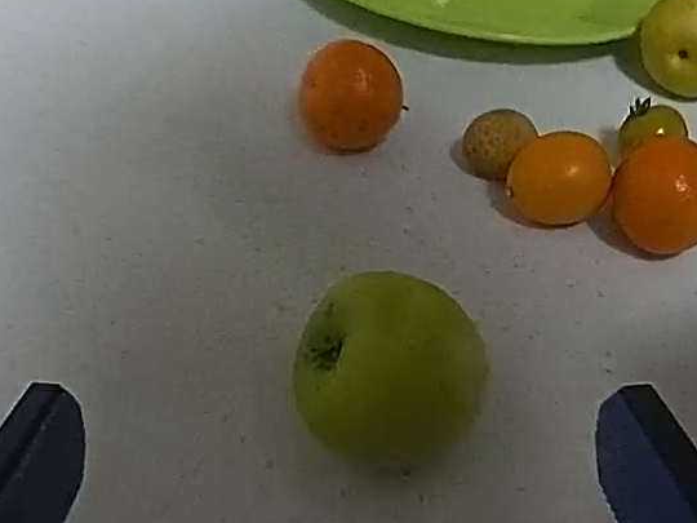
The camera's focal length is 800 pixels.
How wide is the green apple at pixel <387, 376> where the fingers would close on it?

0.048 metres

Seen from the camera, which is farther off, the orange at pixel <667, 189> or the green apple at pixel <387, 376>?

The orange

